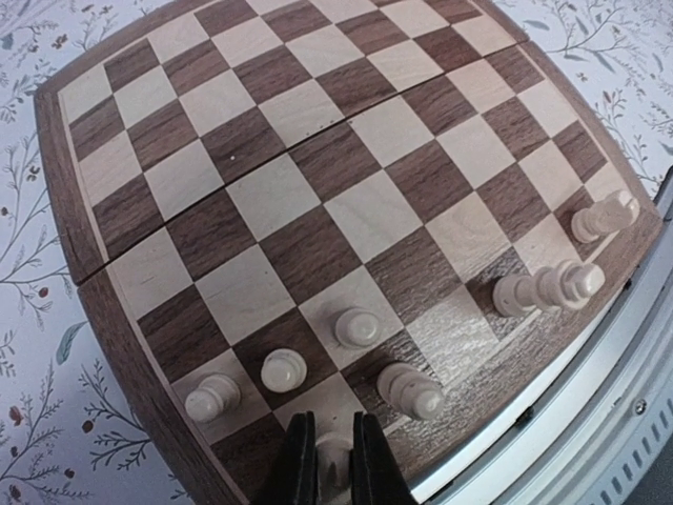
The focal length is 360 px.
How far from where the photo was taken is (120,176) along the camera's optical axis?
0.146m

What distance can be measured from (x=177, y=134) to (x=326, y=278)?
0.096m

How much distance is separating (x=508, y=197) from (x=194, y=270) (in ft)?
0.462

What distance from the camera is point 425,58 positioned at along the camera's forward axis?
0.545ft

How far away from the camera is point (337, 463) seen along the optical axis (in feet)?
0.270

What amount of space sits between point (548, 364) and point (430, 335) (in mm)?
61

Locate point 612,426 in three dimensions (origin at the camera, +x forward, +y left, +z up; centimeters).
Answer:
(14.8, -16.4, -10.5)

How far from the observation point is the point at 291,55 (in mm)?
163

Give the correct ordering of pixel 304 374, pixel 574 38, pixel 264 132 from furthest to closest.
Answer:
pixel 574 38 → pixel 264 132 → pixel 304 374

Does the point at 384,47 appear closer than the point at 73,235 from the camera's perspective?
No

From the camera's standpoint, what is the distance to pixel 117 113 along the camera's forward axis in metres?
0.154

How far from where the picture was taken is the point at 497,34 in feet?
0.573

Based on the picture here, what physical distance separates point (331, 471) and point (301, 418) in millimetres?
17

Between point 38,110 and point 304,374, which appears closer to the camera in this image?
point 304,374

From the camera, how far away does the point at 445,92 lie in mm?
161

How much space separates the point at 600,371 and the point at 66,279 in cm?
30.3

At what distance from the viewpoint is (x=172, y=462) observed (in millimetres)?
120

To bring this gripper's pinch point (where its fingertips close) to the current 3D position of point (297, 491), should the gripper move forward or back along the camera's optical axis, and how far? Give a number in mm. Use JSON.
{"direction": "back", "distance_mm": 36}

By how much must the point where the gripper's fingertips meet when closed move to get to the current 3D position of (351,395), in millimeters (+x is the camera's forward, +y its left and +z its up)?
(36, -7, -5)

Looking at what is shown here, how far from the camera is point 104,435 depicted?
0.464 feet

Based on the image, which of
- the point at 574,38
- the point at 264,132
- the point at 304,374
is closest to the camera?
the point at 304,374

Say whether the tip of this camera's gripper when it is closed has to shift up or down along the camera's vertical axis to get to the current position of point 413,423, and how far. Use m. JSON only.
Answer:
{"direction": "down", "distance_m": 0.018}

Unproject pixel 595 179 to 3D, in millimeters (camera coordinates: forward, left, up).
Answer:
(156, -142, 37)

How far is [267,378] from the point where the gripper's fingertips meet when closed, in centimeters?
2.6

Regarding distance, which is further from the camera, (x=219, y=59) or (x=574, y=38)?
(x=574, y=38)

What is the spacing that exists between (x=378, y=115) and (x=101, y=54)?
0.170 meters

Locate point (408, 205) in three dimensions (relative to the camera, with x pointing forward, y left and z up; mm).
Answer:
(147, -31, 17)
